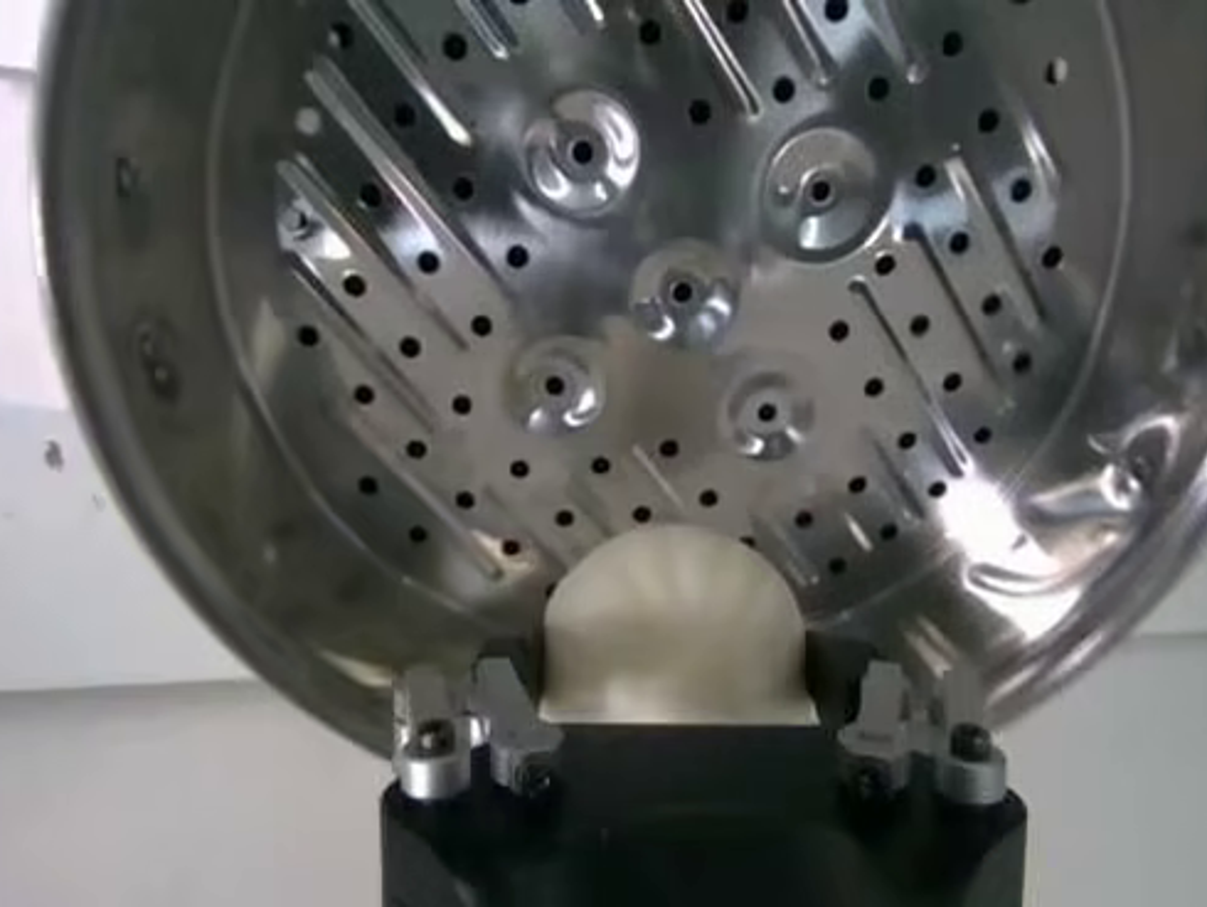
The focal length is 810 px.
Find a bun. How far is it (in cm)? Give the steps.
Pixel: (668, 624)
Opposite edges: (545, 626), (804, 626)
Size in pixels = 804 - 545 = 259 px
Real size ~ 7.3 cm
Depth = focal length * real size / size in pixels = 810 * 7.3 / 259 = 22.8 cm
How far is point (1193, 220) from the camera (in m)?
0.22
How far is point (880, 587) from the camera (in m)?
0.30
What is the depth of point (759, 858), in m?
0.13
